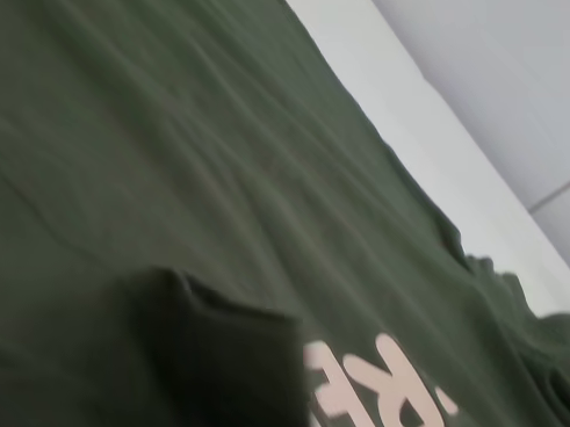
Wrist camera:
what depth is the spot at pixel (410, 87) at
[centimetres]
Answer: 78.2 centimetres
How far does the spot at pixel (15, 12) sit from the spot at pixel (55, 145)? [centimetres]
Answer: 7.1 centimetres
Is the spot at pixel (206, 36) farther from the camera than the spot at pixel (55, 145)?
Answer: yes
